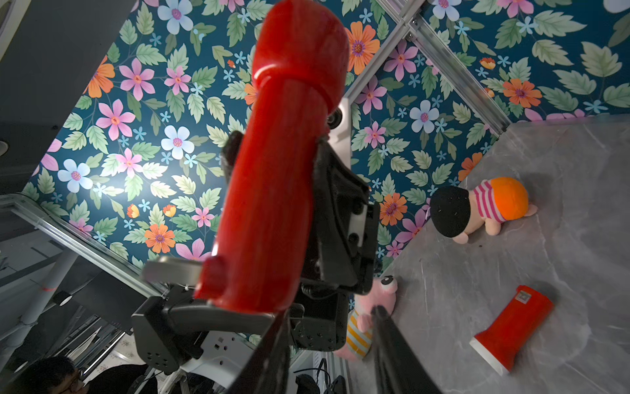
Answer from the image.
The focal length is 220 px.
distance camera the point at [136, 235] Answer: Roughly 66.1 cm from the viewpoint.
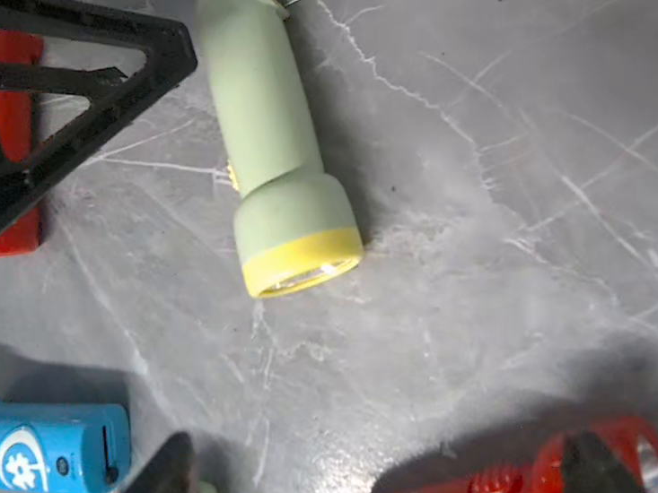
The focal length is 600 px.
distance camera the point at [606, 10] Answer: Roughly 19.2 cm from the viewpoint.
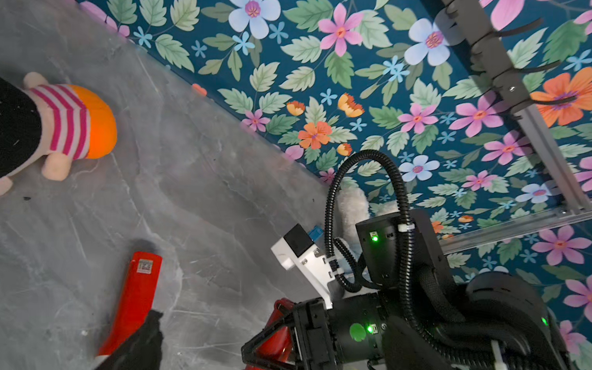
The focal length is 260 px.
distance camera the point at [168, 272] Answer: Roughly 34.5 cm from the viewpoint.
